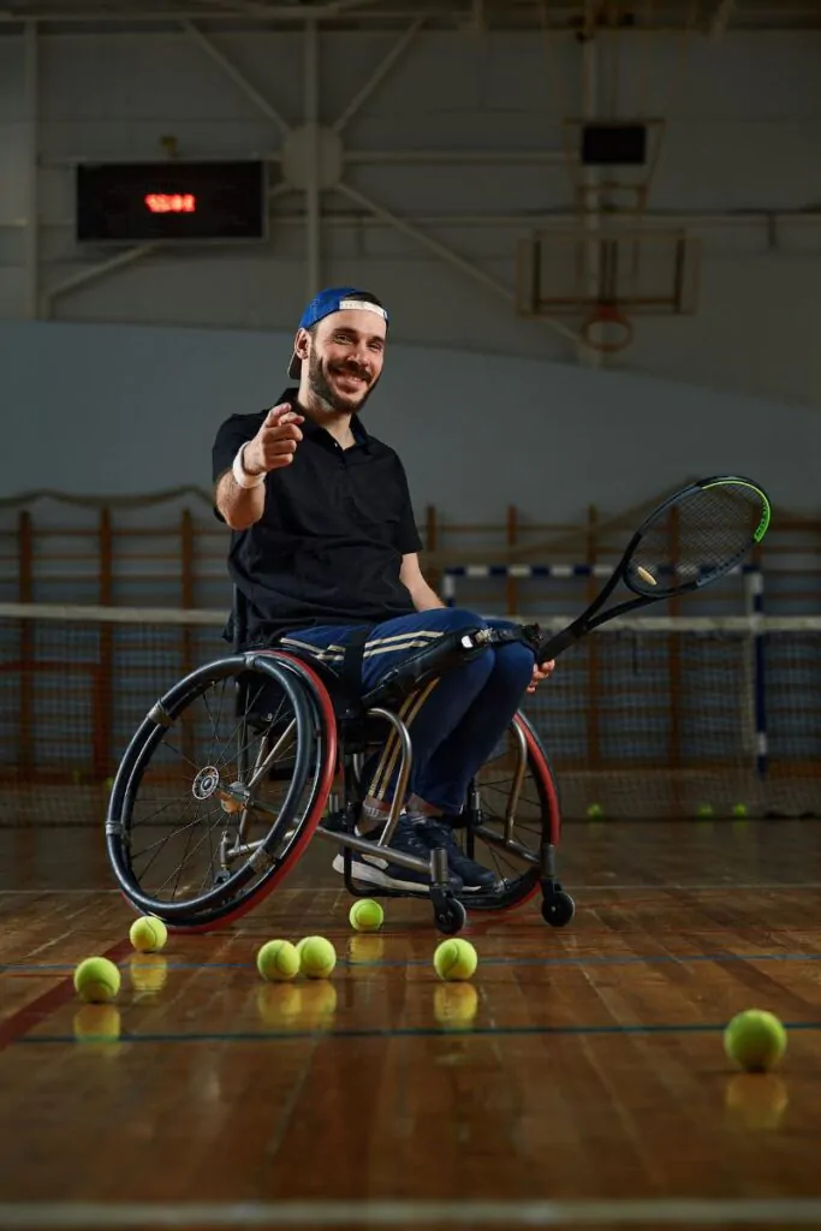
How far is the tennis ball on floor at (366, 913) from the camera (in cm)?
326.4
